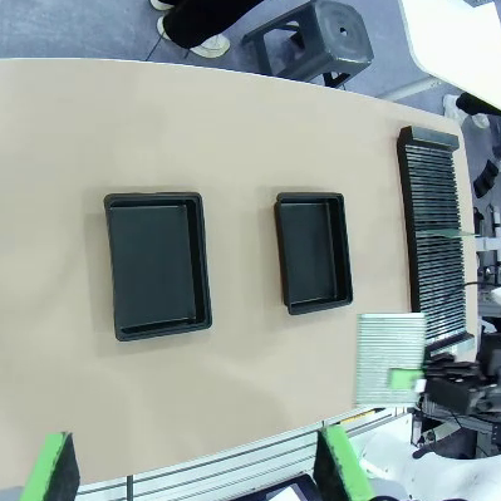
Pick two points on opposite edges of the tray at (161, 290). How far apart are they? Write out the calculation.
Actual span ≈ 18.9 cm
Edge pixels: (152, 194), (164, 335)
Span in pixels = √((164 − 152)² + (335 − 194)²) = 142 px
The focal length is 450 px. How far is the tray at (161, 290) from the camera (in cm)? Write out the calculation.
Depth = focal length × actual span / span in pixels = 450 × 18.9 / 142 = 59.9 cm
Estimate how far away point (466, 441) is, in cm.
248.8
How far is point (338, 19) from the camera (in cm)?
135.0
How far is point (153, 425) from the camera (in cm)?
63.6
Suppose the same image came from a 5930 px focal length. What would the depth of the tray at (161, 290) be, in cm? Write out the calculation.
Depth = focal length × actual span / span in pixels = 5930 × 18.9 / 142 = 789.3 cm
